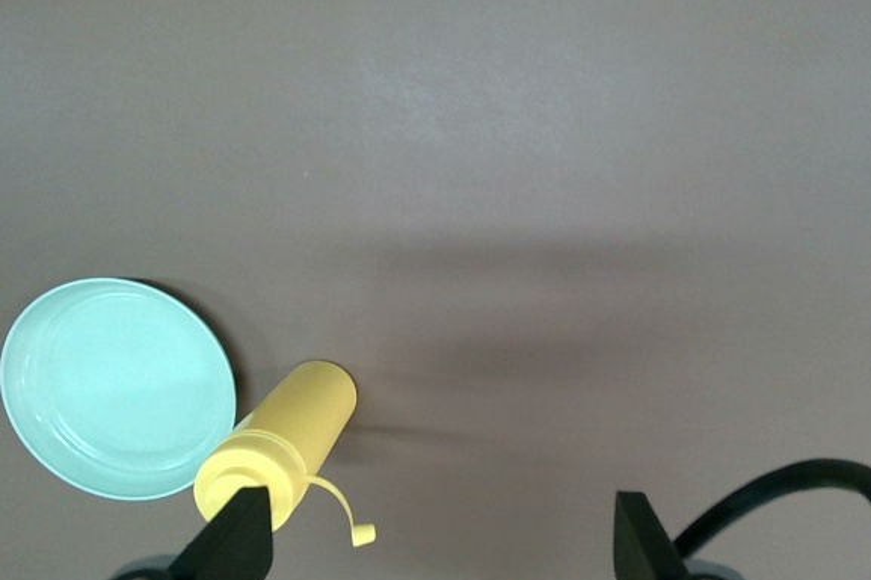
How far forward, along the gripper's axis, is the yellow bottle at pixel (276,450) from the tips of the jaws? Looks like 19 cm.
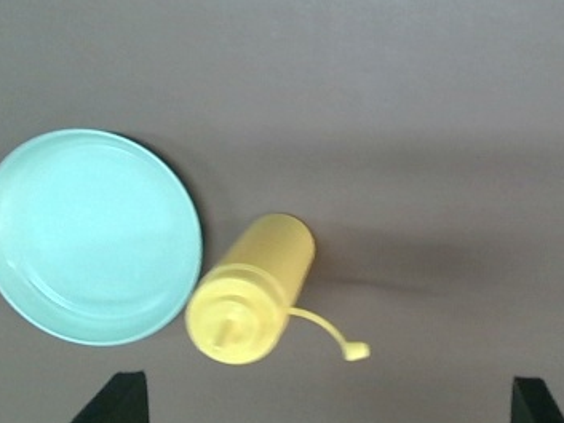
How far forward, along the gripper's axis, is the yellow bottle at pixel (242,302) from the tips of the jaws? Looks like 23 cm.
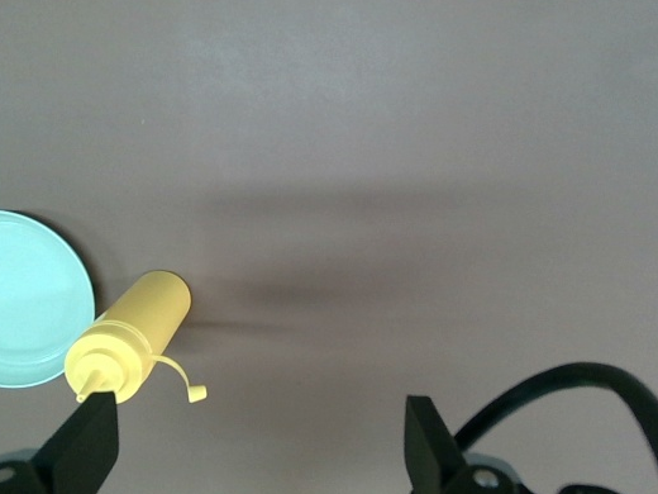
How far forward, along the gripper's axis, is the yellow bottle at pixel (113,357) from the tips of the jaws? Looks like 20 cm.
